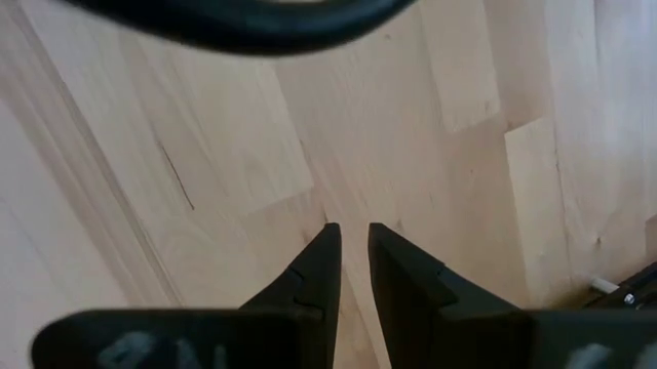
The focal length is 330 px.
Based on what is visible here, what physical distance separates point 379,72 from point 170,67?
0.367ft

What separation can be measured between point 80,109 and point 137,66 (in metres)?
0.032

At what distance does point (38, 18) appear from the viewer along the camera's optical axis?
142 millimetres

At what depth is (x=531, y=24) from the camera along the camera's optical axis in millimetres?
221

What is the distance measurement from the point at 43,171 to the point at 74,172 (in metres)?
0.012

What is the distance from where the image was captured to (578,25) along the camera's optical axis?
0.234m

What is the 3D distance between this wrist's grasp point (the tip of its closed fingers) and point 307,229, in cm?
9.6

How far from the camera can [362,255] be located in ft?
0.715

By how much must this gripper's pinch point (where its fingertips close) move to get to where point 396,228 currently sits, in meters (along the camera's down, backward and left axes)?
(0.010, -0.113, -0.035)

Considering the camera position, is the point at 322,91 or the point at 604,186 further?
the point at 604,186

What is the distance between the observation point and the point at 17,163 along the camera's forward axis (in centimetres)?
15.0

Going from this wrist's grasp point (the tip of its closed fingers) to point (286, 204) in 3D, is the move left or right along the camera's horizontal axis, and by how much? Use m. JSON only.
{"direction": "left", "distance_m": 0.035}

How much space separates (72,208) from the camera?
16.0 cm

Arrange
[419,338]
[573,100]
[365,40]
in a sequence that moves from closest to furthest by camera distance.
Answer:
1. [419,338]
2. [365,40]
3. [573,100]

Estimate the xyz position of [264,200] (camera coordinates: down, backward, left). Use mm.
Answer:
(8, -190, 37)

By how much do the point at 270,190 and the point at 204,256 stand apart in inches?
2.05

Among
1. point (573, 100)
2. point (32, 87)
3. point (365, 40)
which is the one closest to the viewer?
point (32, 87)

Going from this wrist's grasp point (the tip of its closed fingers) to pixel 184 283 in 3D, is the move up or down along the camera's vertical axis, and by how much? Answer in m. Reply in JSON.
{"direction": "down", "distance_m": 0.036}

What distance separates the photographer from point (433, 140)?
21.7cm

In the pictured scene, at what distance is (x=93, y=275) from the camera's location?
0.557 feet

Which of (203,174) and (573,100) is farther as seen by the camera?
(573,100)

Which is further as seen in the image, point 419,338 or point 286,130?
point 286,130

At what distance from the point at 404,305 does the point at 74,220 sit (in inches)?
6.56

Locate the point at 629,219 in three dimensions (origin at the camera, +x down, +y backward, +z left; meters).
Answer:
(0.031, -0.298, -0.272)

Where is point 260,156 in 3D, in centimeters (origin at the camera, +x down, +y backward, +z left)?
(-1.6, -18.4, 3.8)

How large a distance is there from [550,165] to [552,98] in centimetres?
5.0

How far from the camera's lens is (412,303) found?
0.071m
